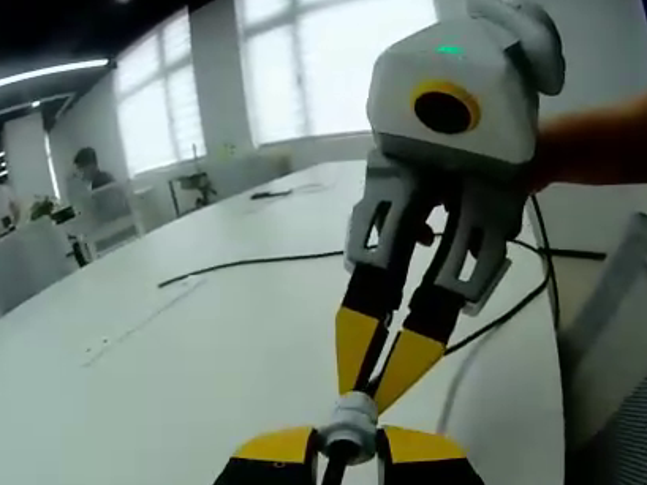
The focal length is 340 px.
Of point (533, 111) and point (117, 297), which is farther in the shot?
point (117, 297)

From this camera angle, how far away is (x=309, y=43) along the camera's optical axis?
2.47 meters

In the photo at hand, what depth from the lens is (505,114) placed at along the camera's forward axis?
0.11 m

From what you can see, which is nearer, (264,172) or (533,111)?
(533,111)

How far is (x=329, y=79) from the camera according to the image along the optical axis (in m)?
2.53

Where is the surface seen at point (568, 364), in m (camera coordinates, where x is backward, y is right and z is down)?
(-0.275, 0.266, 0.126)

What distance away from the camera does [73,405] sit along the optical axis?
0.979 feet

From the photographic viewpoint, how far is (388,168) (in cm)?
16.8

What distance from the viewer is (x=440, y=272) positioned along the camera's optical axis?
0.476 feet

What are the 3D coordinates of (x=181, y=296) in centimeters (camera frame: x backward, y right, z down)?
(-55.4, -25.5, 9.0)

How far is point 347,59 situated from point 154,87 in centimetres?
252.1

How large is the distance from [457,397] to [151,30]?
4.62 meters

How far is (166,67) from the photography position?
10.608 ft

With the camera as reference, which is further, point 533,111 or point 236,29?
point 236,29

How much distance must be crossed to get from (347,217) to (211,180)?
3.00 metres

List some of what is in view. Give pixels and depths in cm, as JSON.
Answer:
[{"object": "gland", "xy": [348, 432], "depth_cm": 10.6}]

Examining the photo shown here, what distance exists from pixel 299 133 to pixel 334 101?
0.44 metres

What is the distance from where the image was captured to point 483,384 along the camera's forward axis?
0.870 feet
